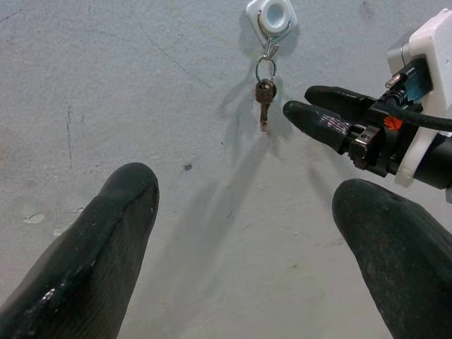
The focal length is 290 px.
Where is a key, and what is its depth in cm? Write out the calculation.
Position in the image: (265, 88)
Opposite edges: (266, 79), (266, 131)
Size in the image = 131 - 79 = 52 px
Actual size ≈ 5.1 cm
Depth = focal length * actual size / size in the image = 290 * 5.1 / 52 = 28.4 cm
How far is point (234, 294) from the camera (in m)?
0.375
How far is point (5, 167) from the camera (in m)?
0.230
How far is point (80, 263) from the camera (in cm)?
5.7
